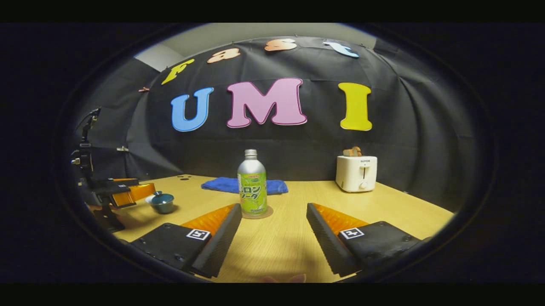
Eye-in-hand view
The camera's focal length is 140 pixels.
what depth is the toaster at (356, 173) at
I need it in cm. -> Approximately 40.2 cm
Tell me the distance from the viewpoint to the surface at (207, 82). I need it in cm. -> Approximately 58.2 cm
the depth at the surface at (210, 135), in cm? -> Approximately 63.7 cm
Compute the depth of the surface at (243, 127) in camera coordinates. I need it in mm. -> Approximately 614 mm
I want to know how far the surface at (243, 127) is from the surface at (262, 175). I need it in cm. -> Approximately 39.7 cm
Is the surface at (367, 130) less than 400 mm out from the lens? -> No
